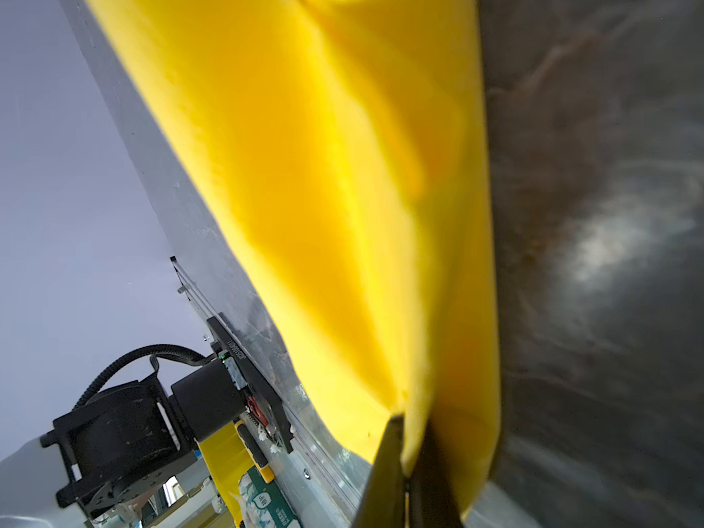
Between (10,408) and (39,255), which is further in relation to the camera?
(10,408)

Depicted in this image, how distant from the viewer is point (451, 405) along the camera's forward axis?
0.238 ft

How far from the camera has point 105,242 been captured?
580 millimetres

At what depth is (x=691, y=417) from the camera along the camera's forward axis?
40mm

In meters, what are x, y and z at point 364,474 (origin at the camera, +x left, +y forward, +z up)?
(-0.009, 0.184, -0.101)

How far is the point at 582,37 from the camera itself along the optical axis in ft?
0.109

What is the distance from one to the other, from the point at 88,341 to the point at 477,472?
0.687 m

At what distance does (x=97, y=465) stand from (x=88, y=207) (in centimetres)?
37.3

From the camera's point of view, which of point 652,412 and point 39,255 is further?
point 39,255

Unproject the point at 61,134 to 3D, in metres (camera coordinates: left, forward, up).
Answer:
(0.376, 0.509, 0.163)

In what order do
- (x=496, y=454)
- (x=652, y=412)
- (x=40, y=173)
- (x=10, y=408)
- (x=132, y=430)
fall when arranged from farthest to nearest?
(x=10, y=408), (x=40, y=173), (x=132, y=430), (x=496, y=454), (x=652, y=412)

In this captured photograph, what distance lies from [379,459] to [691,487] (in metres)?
0.055

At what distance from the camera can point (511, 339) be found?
0.061m

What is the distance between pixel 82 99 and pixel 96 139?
48mm

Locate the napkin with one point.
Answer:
(335, 159)

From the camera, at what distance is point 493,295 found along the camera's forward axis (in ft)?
0.192

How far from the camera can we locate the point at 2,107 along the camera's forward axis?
48.0 cm

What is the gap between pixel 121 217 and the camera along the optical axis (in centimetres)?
57.7
